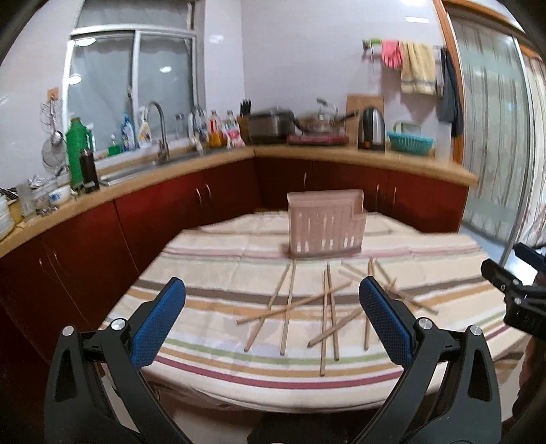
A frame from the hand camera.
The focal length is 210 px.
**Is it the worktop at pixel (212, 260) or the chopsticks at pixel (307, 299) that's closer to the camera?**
chopsticks

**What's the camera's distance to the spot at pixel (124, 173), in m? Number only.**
0.815

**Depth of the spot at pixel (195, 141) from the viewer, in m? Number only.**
1.309

